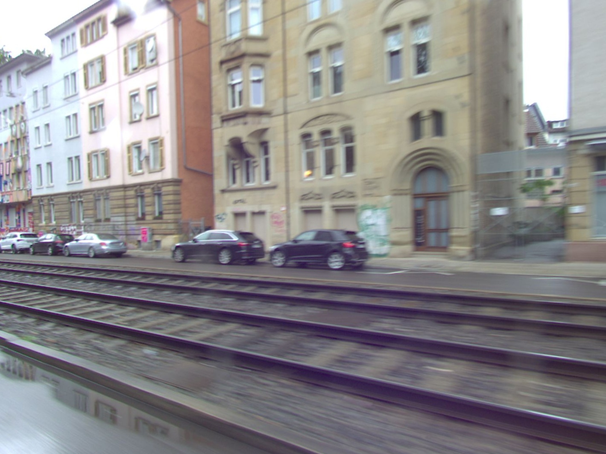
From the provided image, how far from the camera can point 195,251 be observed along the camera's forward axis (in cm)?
1887

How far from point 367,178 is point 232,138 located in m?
7.71

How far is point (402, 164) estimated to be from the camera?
17689mm

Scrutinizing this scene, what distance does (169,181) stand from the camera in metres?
25.8

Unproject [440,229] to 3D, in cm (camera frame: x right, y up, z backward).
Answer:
(545, -9, -1743)

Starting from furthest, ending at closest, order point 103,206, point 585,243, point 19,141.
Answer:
point 19,141 > point 103,206 > point 585,243

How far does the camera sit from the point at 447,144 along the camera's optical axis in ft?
54.3

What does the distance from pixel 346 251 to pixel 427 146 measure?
563 centimetres

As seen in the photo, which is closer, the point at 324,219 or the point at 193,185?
the point at 324,219

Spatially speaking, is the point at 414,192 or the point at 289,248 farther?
the point at 414,192

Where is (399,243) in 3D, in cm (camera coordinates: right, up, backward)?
(393, -66, -1770)

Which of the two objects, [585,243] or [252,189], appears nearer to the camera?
[585,243]

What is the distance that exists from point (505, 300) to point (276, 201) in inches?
584

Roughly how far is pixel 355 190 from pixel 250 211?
616 cm

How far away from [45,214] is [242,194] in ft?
74.4

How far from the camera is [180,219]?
26085 mm

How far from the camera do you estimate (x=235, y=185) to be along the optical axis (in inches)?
890

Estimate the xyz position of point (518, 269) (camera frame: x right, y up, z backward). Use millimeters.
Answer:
(6606, -1266, -13588)

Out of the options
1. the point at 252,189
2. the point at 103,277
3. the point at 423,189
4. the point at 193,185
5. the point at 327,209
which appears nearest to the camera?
the point at 103,277

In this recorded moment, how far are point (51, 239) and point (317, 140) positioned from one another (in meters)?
19.0

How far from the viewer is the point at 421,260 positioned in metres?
16.0

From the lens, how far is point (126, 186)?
93.6 feet

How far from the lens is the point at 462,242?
16345 mm
